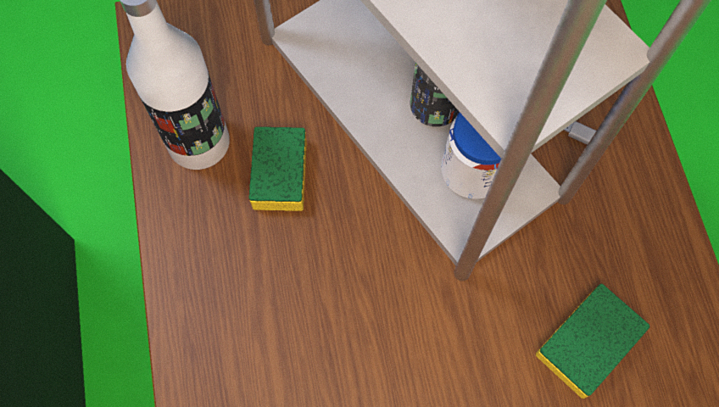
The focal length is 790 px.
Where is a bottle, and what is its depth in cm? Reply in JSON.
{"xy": [175, 87], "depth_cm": 77.9}
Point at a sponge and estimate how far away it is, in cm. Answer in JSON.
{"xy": [593, 341], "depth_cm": 85.5}
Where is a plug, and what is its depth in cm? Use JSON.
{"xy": [580, 132], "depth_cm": 96.4}
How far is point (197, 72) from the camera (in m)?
0.79
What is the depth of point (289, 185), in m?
0.91
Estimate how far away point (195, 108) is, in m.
0.83
